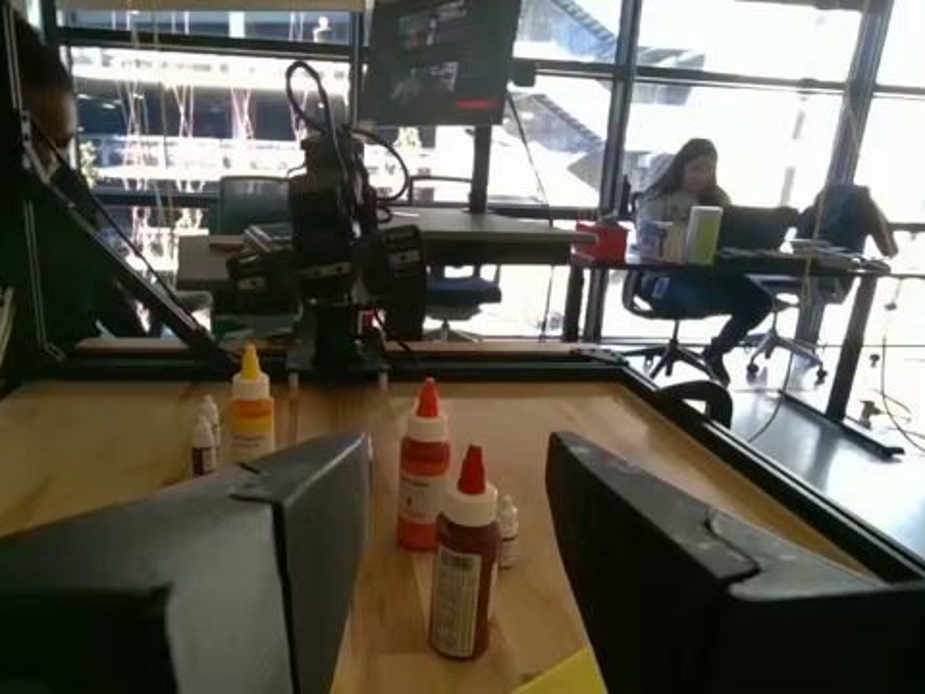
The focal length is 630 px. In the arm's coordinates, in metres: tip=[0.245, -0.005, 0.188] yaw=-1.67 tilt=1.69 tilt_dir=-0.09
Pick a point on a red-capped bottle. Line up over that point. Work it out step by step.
Red-capped bottle: at (422, 446)
Where the gripper would land: below the image
Offset right in the image ≈ 0.002 m
Offset up in the image ≈ 0.288 m
Image right, in the arm's axes = (cos(yaw), sin(yaw)) = (cos(-1.67), sin(-1.67)) = (-0.099, -0.995)
Image up, in the arm's axes = (-sin(yaw), cos(yaw)) = (0.995, -0.099)
Move = offset right · image right + offset up · image up = 0.002 · (-0.099, -0.995) + 0.288 · (0.995, -0.099) = (0.286, -0.031) m
Target = tip + move = (0.245, -0.005) + (0.286, -0.031) = (0.531, -0.036) m
Length of the move = √(0.286² + (-0.031)²) = 0.288 m
Lined up to begin with (within 0.02 m)? 0.288 ≥ 0.02, so no
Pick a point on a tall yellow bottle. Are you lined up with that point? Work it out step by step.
Tall yellow bottle: at (251, 405)
Where the gripper would land: below the image
Offset right in the image ≈ -0.128 m
Offset up in the image ≈ 0.351 m
Image right, in the arm's axes = (cos(yaw), sin(yaw)) = (cos(-1.67), sin(-1.67)) = (-0.099, -0.995)
Image up, in the arm's axes = (-sin(yaw), cos(yaw)) = (0.995, -0.099)
Move = offset right · image right + offset up · image up = -0.128 · (-0.099, -0.995) + 0.351 · (0.995, -0.099) = (0.362, 0.093) m
Target = tip + move = (0.245, -0.005) + (0.362, 0.093) = (0.607, 0.088) m
Length of the move = √(0.362² + 0.093²) = 0.374 m
Lined up (within 0.02 m)? 0.374 ≥ 0.02, so no
